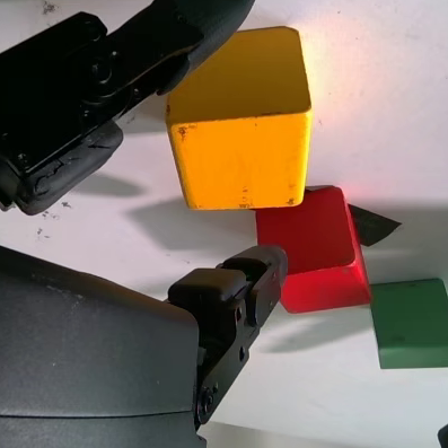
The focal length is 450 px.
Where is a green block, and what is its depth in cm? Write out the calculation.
Position in the image: (414, 323)
Opposite edges: (412, 281), (420, 367)
Size in the image = sqrt((420 - 412)^2 + (367 - 281)^2) = 86 px
Actual size: about 5.7 cm
Distance = focal length * actual size / size in the image = 450 * 5.7 / 86 = 29.8 cm
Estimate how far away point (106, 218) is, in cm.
27.3
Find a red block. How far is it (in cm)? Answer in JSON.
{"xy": [314, 231], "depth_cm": 21.9}
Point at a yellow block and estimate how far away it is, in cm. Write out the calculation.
Position in the image: (238, 114)
Opposite edges: (167, 123), (310, 115)
Size in the image = sqrt((310 - 167)^2 + (123 - 115)^2) = 143 px
Actual size: about 4.5 cm
Distance = focal length * actual size / size in the image = 450 * 4.5 / 143 = 14.2 cm
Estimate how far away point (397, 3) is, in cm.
14.9
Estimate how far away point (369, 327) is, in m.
0.36
